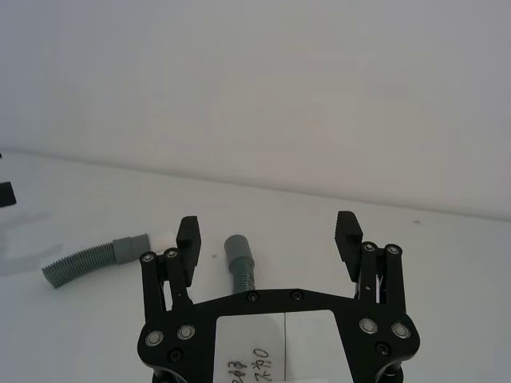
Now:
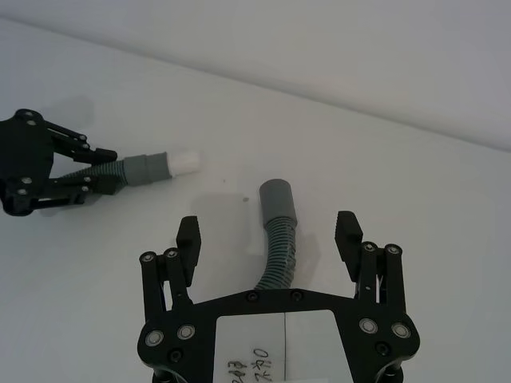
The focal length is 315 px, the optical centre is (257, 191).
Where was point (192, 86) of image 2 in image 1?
[164, 193]
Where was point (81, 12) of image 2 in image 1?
[77, 148]
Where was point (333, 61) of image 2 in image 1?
[265, 167]
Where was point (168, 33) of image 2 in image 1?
[144, 158]
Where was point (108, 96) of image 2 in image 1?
[96, 204]
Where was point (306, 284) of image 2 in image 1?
hidden
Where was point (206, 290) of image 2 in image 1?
hidden
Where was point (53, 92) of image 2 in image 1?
[51, 204]
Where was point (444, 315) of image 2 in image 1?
hidden
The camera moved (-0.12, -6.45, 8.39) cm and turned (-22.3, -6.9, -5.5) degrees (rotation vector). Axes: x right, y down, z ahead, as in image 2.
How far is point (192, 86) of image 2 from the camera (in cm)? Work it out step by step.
Same point in image 1: (164, 193)
Lens distortion: small
Corrected for the turn = (164, 193) rotated by (22.3, 6.9, 5.5) degrees = (205, 58)
Disparity in y = 58 - 86 = -28 px
Pixels from centre = 58 - 191 = -133 px
Depth = (focal length * move down - pixels from centre * move ahead) / disparity = (315 * (-6.45) - (-133) * 8.39) / (-28) = (-2031.75 - (-1115.87)) / (-28) = -915.88 / (-28) = 32.7 cm
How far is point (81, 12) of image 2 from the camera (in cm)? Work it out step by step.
Same point in image 1: (77, 148)
Lens distortion: small
Corrected for the turn = (77, 148) rotated by (22.3, 6.9, 5.5) degrees = (114, -2)
Disparity in x = 114 - 81 = 33 px
Pixels from centre = 114 - 257 = -143 px
Depth = (focal length * move right - pixels from centre * move ahead) / disparity = (315 * (-0.12) - (-143) * 8.39) / 33 = (-37.8 - (-1199.77)) / 33 = 1161.97 / 33 = 35.2 cm
